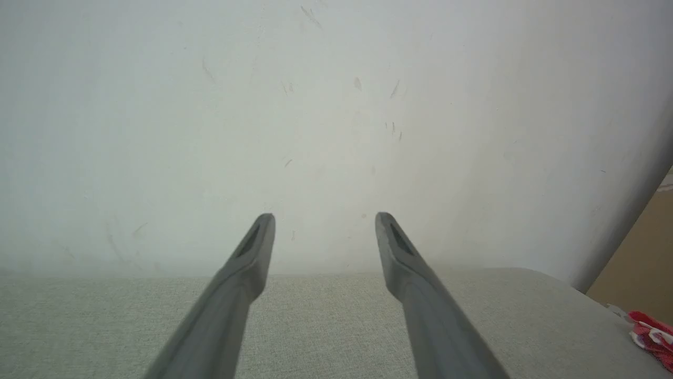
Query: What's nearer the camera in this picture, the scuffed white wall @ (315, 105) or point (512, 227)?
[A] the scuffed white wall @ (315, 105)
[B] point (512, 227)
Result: [A]
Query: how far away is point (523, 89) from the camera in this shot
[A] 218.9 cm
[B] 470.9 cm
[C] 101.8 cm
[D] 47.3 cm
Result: [D]
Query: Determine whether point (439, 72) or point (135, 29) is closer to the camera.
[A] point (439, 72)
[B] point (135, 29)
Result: [B]
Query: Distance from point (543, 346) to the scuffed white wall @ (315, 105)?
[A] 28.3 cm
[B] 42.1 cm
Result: [B]
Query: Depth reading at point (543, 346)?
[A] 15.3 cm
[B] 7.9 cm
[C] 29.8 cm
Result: [C]
